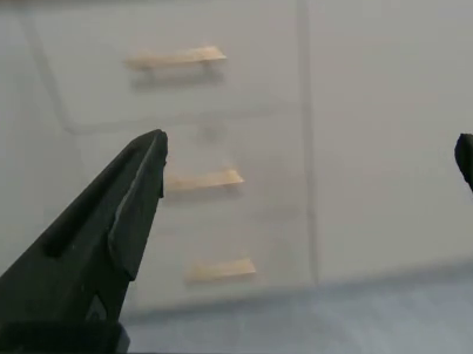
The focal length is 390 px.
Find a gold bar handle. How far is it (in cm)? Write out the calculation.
Position in the image: (205, 54)
Endpoints: (126, 64), (220, 52)
Size in pixels = √((220 - 126)² + (64 - 52)²) = 95 px
Actual size ≈ 14.9 cm
Distance from the camera = focal length · actual size / size in pixels = 390 · 14.9 / 95 = 61.2 cm
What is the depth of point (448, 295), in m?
0.96
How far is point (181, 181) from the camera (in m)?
0.71
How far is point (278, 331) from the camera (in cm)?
90.0
